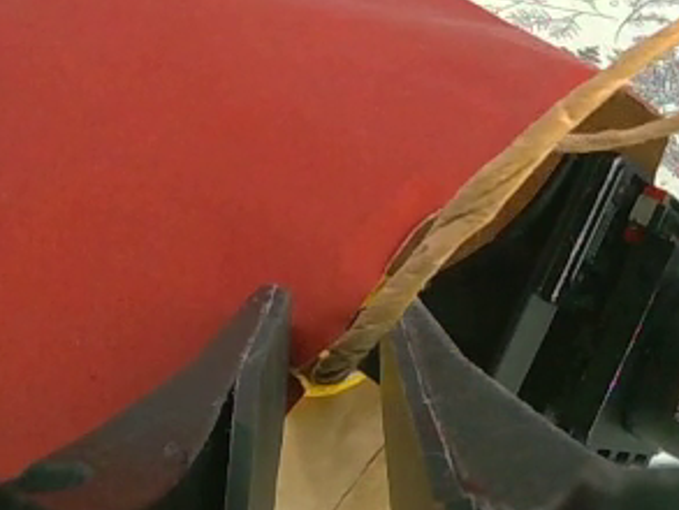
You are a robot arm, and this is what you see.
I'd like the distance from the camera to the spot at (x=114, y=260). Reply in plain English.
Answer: Maybe 0.169 metres.
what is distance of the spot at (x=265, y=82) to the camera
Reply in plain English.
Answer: 0.199 metres.
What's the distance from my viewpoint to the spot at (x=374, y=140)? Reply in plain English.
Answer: It's roughly 0.184 metres from the lens.
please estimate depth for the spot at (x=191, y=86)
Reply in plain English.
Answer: 0.197 metres.
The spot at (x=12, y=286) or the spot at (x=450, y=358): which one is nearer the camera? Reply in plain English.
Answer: The spot at (x=450, y=358) is nearer.
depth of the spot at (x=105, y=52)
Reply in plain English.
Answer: Depth: 0.204 metres.
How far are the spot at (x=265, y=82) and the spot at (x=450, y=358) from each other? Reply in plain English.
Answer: It comes to 0.106 metres.
